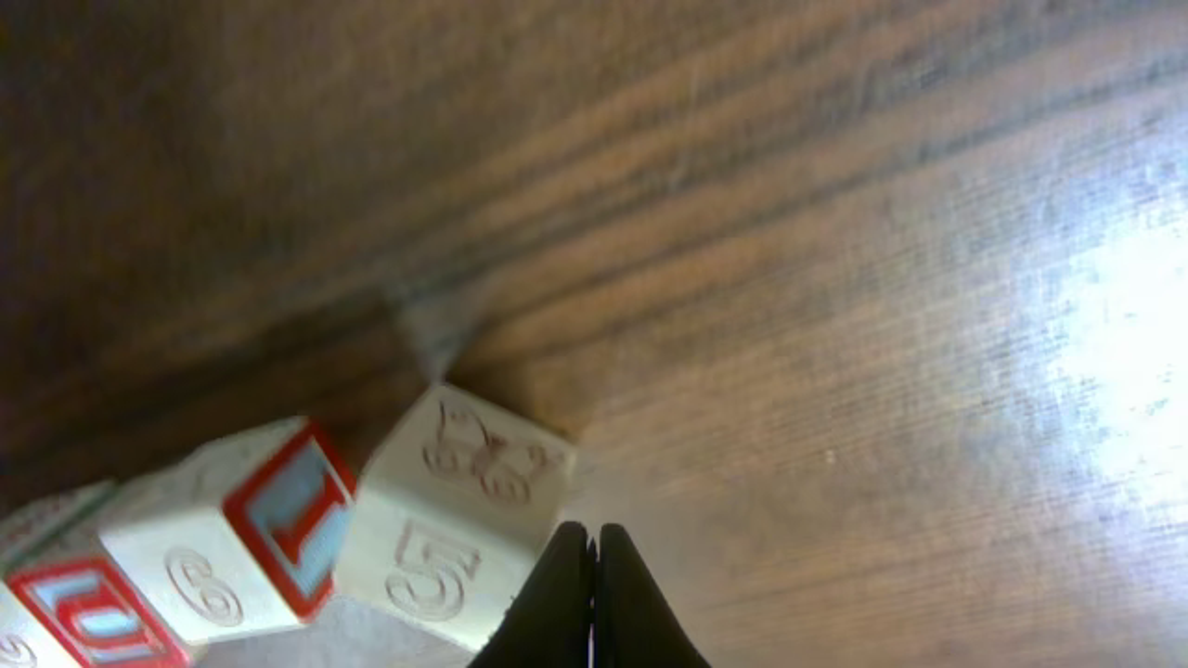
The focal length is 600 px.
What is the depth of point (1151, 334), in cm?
9.3
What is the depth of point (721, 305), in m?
0.10
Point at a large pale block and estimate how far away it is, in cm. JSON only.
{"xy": [464, 483], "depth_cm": 9.9}
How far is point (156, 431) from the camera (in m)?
0.14
